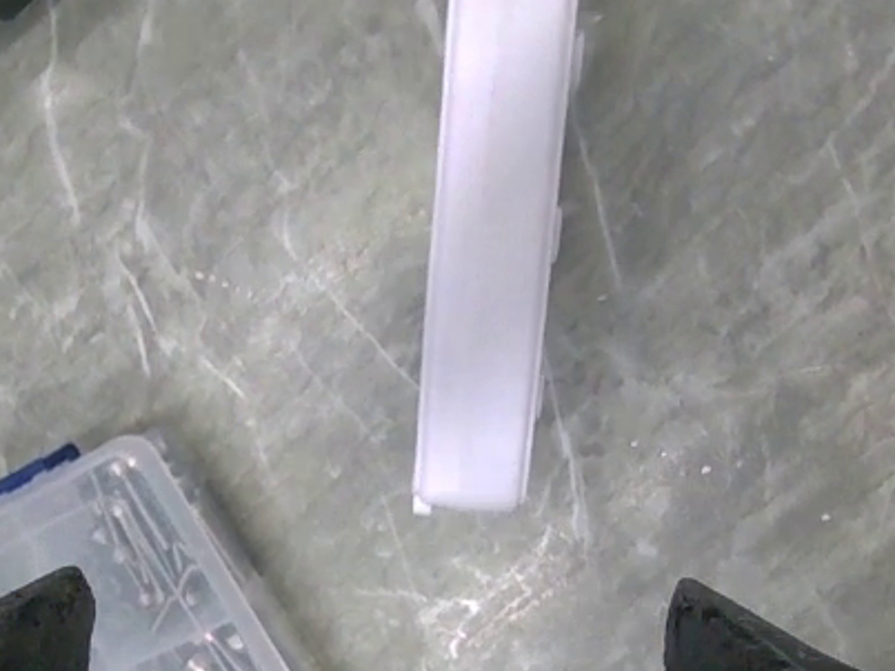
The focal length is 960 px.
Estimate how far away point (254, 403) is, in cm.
33.2
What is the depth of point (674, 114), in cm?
29.5
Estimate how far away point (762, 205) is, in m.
0.300
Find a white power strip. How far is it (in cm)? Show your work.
Position in the image: (498, 209)
Edges: (432, 221), (559, 231)
Size in the image = √((559 - 432)² + (231 - 221)²) = 127 px
Real size ≈ 3.1 cm
Distance = focal length × real size / size in the image = 960 × 3.1 / 127 = 23.4 cm
